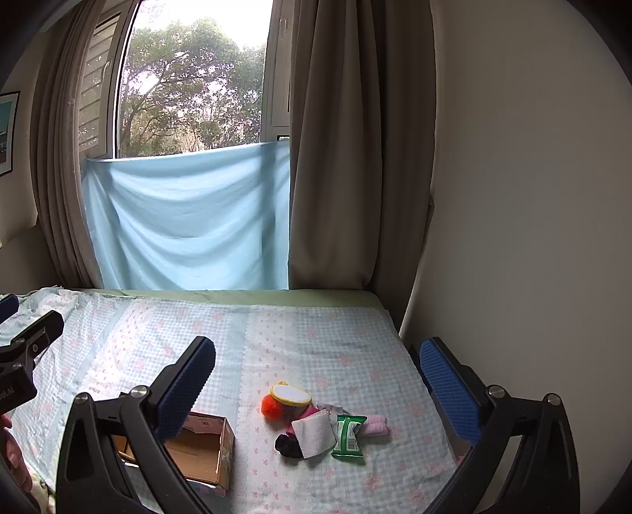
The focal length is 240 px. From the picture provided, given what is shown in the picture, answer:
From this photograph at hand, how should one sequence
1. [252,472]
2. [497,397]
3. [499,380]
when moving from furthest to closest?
[499,380], [252,472], [497,397]

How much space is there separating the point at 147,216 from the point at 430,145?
132.9 cm

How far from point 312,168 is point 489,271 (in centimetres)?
70.1

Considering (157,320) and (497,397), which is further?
(157,320)

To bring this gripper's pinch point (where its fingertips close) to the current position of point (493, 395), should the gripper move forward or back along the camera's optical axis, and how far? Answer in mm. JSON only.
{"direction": "back", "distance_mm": 65}

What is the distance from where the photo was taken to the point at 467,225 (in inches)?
26.54

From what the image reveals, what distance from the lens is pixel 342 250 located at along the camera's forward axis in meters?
0.98

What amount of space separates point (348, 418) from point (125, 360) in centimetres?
73.9

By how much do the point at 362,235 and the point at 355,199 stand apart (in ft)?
0.47

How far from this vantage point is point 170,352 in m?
0.67

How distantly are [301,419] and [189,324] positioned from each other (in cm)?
55.6

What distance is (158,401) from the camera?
6.2cm

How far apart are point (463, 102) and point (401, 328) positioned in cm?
105.0

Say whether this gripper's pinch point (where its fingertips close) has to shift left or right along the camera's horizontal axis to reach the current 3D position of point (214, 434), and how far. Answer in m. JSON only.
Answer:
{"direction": "left", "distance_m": 0.252}

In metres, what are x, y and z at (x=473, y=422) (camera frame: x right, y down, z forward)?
(0.057, 0.056, 0.062)

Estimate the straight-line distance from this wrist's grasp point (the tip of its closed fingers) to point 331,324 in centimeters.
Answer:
74.6

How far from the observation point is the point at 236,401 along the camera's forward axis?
56.0 cm

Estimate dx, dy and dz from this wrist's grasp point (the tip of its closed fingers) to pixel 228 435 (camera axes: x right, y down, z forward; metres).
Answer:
(-0.197, 0.330, 0.292)

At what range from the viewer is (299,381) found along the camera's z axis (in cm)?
63.7

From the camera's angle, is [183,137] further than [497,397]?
Yes

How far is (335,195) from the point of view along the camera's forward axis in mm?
879

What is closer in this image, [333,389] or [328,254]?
[333,389]

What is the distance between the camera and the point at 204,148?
3.173 ft

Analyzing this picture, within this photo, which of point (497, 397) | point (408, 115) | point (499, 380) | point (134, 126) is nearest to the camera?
point (497, 397)

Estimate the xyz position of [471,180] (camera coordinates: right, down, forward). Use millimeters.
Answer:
(494, -284, 628)

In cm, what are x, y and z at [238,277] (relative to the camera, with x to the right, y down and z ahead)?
(-40.7, 4.3, 122.2)

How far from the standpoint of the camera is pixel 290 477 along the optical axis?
15.30 inches
